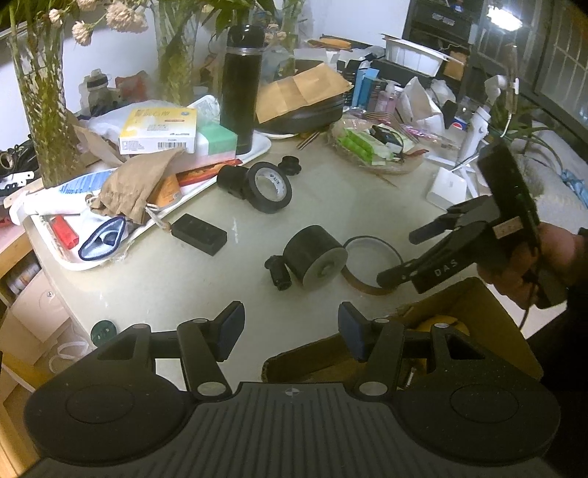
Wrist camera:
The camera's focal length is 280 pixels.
What's the distance from my viewpoint to pixel (x=445, y=109)? Give it in centimeters.
90.1
From this vantage point, how far off is pixel (x=163, y=328)? Give it in centimeters.
23.9
From pixel (x=163, y=328), how far is pixel (x=409, y=209)? Give it in centimeters.
42.0
Not the pixel distance, the real one: how far is pixel (x=129, y=314) from pixel (x=445, y=109)? Give it in centimeters.
121.7
